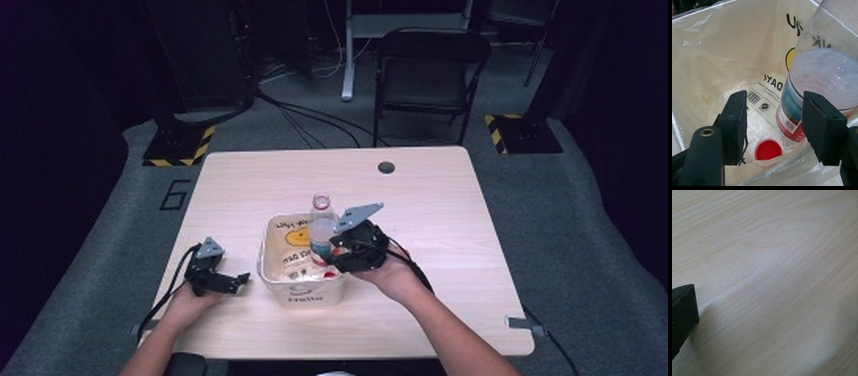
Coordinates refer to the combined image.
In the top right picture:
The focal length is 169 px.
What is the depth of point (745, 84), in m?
0.28
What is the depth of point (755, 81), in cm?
28.1
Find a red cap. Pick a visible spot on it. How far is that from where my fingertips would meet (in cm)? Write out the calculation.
Where the fingertips would meet: at (773, 102), depth ≈ 11.2 cm
Red cap: at (769, 150), depth ≈ 22.3 cm
Ahead = object depth - fingertip depth = 22.3 - 11.2 = 11.1 cm
Right of the fingertips ≈ 0.3 cm
Down from the fingertips ≈ 6.9 cm
Total distance = √(ahead² + right² + down²) = √(11.1² + 0.3² + 6.9²) = 13.1 cm
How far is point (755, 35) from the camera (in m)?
0.22
